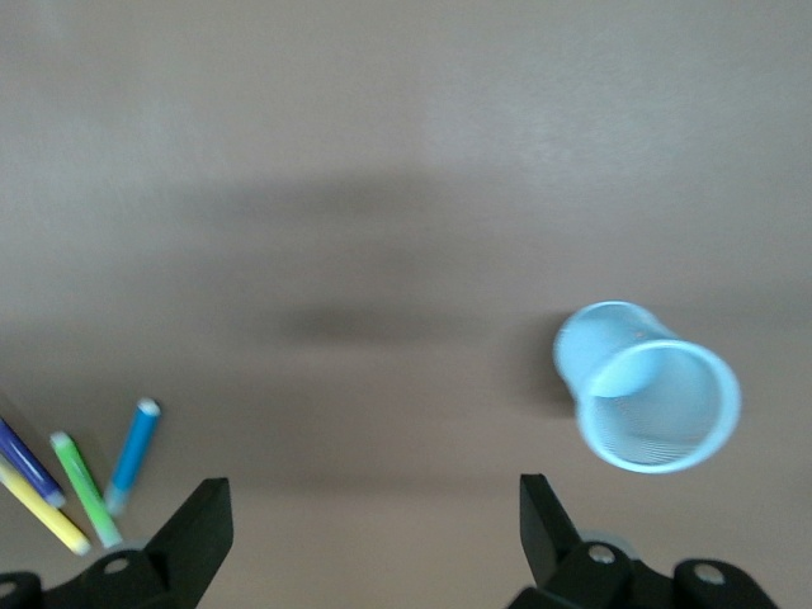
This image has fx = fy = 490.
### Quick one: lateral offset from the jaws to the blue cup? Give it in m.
right: 0.196

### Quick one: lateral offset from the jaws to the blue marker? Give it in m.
left: 0.245

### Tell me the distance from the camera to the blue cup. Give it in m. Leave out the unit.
0.375

